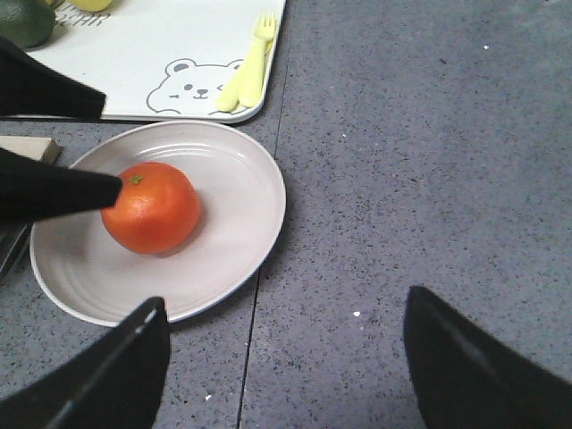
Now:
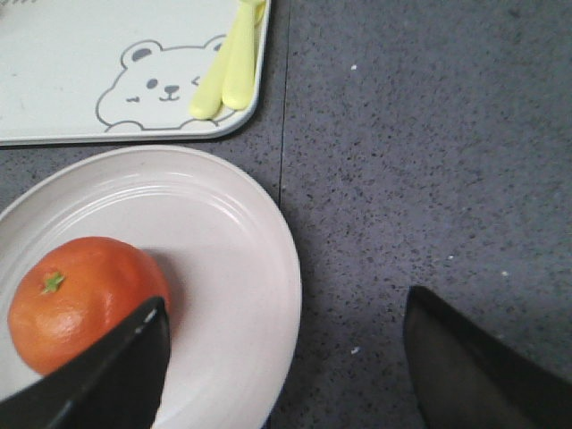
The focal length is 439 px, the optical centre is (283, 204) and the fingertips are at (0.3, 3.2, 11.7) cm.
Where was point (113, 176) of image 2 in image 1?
[161, 140]
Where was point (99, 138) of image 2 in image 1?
[150, 117]
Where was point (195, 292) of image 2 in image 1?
[213, 213]
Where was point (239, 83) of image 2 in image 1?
[251, 90]
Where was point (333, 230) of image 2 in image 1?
[308, 183]
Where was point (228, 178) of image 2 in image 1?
[242, 144]
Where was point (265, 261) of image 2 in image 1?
[263, 195]
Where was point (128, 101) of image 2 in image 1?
[170, 97]
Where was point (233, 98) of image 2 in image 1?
[246, 99]
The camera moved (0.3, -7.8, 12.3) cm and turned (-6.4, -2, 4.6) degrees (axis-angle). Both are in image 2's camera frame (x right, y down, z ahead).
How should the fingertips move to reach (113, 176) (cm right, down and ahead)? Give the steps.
In image 1: (161, 140)
Lens distortion: small
With the camera's turn undone = (161, 140) rotated by (6.4, 2, -4.6) degrees = (168, 99)
Shift in y = 99 − 176 = -77 px
Pixels from centre = 99 − 204 = -105 px
Depth = (focal length × move down − pixels from centre × move ahead) / shift = (439 × (-7.8) − (-105) × 12.3) / (-77) = (-3424.2 − (-1291.5)) / (-77) = -2132.7 / (-77) = 27.7 cm
Right of the camera = (x − centre x) × depth / focal length = (113 − 283) × 27.7 / 439 = -10.7 cm
Down from the camera = (y − centre y) × depth / focal length = (176 − 204) × 27.7 / 439 = -1.8 cm
From the fingertips = (right, down, depth) − fingertips = (-10.7, -1.8, 27.7) − (0.3, 3.2, 11.7) = (-11.0, -5.0, 16.0) cm
Between the fingers? no
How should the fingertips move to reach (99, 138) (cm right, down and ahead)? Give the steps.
In image 1: (150, 117)
Lens distortion: small
With the camera's turn undone = (150, 117) rotated by (6.4, 2, -4.6) degrees = (155, 77)
Shift in y = 77 − 138 = -61 px
Pixels from centre = 77 − 204 = -127 px
Depth = (focal length × move down − pixels from centre × move ahead) / shift = (439 × (-7.8) − (-127) × 12.3) / (-61) = (-3424.2 − (-1562.1)) / (-61) = -1862.1 / (-61) = 30.5 cm
Right of the camera ≈ -12.6 cm
Down from the camera ≈ -4.6 cm
From the fingertips = (right, down, depth) − fingertips = (-12.6, -4.6, 30.5) − (0.3, 3.2, 11.7) = (-12.9, -7.8, 18.8) cm
Between the fingers? no
